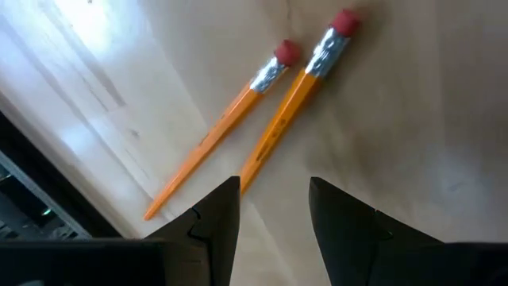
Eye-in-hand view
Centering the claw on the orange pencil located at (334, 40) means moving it 0.013 metres right and 0.058 metres up.
